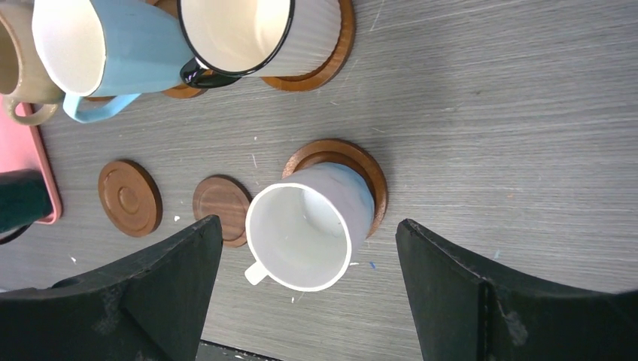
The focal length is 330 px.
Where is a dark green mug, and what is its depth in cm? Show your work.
Position in the image: (25, 201)
Edge pixels: (26, 170), (26, 229)
Size in the image = 229 - 170 = 59 px
Physical size ≈ 9.3 cm
Distance from the camera = focal length · physical size / size in the image = 330 · 9.3 / 59 = 52.0 cm
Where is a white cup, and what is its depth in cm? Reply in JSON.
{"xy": [256, 37], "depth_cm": 29.1}
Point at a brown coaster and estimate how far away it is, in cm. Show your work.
Position in the image: (127, 188)
Edge pixels: (112, 161), (148, 234)
Size in the image = √((148 - 112)² + (234 - 161)²) = 81 px
Physical size ≈ 10.8 cm
Distance from the camera = focal length · physical size / size in the image = 330 · 10.8 / 81 = 44.0 cm
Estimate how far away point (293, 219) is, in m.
0.31
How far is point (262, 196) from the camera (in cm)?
24.5
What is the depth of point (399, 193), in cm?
30.2
